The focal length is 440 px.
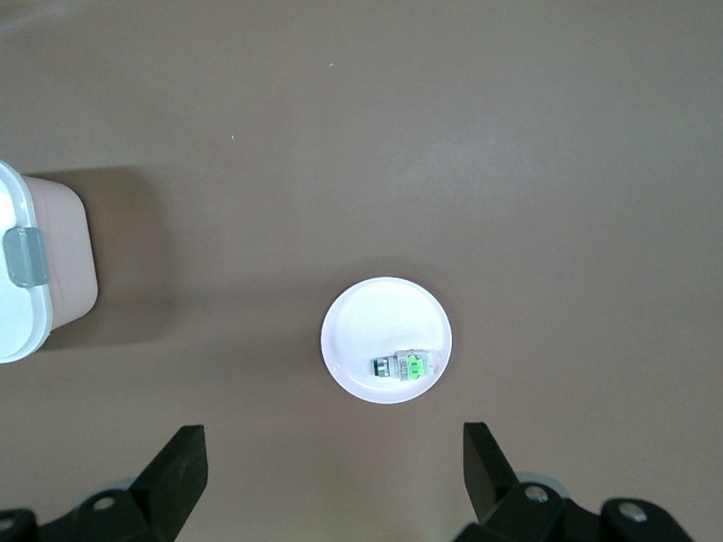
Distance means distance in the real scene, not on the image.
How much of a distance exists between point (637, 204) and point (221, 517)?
0.773 m

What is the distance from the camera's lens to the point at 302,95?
0.593m

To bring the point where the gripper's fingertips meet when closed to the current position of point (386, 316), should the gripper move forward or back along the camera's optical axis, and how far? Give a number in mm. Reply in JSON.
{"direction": "forward", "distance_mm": 459}

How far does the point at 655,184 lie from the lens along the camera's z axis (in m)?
0.594

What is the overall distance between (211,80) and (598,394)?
707mm

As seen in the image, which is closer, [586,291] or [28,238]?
[28,238]

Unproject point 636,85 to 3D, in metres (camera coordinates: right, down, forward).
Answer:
(0.363, -0.250, 0.577)

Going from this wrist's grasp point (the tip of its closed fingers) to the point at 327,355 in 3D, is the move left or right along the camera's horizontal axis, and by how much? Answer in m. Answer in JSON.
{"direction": "left", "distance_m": 0.042}

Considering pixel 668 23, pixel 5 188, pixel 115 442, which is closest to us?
pixel 5 188

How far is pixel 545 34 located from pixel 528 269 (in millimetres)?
313

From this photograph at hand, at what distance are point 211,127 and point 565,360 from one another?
0.601 metres

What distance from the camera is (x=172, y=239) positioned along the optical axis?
625mm

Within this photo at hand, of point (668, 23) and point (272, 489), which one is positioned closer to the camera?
point (668, 23)

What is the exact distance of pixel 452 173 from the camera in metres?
0.601

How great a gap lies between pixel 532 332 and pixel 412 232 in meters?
0.225

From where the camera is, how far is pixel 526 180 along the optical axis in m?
0.599

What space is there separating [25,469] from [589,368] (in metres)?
0.876

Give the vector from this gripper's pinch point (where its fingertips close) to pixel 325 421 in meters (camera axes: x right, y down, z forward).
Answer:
(-0.047, 0.163, 0.490)

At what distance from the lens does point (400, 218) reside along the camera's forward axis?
0.611 metres

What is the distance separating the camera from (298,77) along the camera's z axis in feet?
1.937

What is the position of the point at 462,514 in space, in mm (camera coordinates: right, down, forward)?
(151, 372, 668)

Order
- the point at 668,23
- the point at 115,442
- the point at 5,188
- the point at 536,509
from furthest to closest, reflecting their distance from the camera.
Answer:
1. the point at 115,442
2. the point at 668,23
3. the point at 5,188
4. the point at 536,509

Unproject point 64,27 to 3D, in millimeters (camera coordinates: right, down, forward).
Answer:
(-407, -334, 590)

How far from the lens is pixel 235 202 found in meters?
0.616

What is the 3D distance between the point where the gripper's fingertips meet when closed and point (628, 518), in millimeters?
98

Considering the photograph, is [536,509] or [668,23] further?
[668,23]

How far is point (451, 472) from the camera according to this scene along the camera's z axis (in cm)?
65.9
